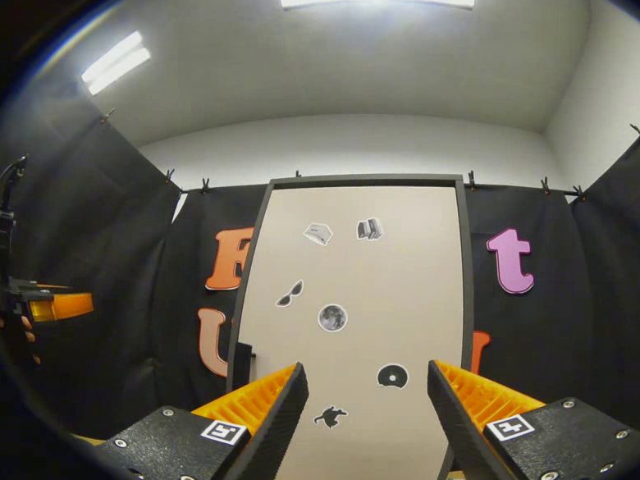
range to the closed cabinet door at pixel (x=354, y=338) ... 38.2 centimeters
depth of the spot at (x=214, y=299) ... 88.6 centimeters
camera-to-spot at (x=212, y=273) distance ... 92.6 centimeters
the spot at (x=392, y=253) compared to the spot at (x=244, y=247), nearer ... The spot at (x=392, y=253)
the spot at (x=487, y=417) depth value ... 6.5 centimeters
